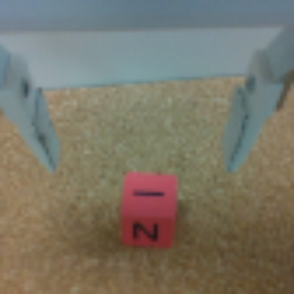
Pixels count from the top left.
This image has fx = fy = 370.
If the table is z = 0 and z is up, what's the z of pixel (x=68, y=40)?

It's 3.8 centimeters up.

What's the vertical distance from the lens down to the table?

The camera is at 22.5 centimeters.

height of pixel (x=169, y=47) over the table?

It's 2.6 centimeters up.

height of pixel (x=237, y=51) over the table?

It's 2.1 centimeters up.

